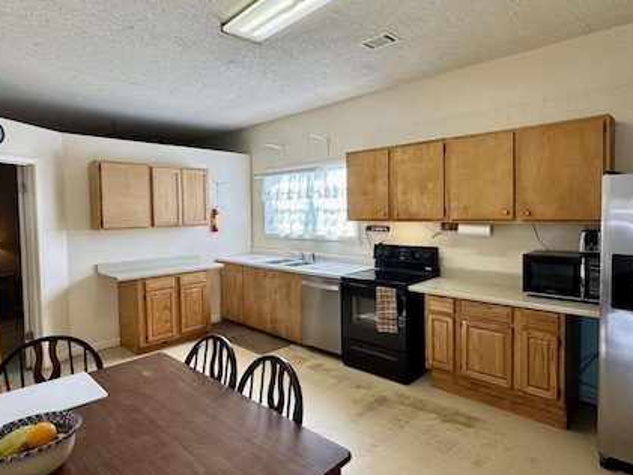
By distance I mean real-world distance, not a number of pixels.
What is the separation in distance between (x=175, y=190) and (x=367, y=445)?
390cm

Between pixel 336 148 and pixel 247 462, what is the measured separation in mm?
3851

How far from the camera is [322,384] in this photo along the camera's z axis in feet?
11.7

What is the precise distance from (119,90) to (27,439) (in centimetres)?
360

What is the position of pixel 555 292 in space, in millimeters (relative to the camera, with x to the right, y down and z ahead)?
(1759, 398, 2736)

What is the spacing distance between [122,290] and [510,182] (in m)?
4.32

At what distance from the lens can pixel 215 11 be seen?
242 centimetres

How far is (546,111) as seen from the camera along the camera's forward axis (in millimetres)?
2975

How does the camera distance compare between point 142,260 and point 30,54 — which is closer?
point 30,54

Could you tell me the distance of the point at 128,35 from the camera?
9.08 feet

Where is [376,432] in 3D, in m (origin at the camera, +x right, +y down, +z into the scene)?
(0.44, 1.36, 2.76)

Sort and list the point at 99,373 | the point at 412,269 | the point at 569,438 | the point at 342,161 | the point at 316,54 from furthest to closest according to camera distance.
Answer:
the point at 342,161
the point at 412,269
the point at 316,54
the point at 569,438
the point at 99,373

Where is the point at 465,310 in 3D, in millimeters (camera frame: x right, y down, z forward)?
(1196, 574, 3037)

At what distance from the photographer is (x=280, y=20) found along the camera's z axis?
2.42 m

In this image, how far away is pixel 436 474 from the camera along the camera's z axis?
7.55 ft

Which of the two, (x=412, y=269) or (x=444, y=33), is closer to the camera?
(x=444, y=33)

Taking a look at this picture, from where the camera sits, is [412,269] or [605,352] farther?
[412,269]

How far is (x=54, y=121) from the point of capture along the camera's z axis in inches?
216

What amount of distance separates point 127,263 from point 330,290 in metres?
2.62

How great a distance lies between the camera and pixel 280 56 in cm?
315

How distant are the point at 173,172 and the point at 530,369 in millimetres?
4492

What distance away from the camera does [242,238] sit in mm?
6131

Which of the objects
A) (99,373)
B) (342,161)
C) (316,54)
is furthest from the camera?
(342,161)
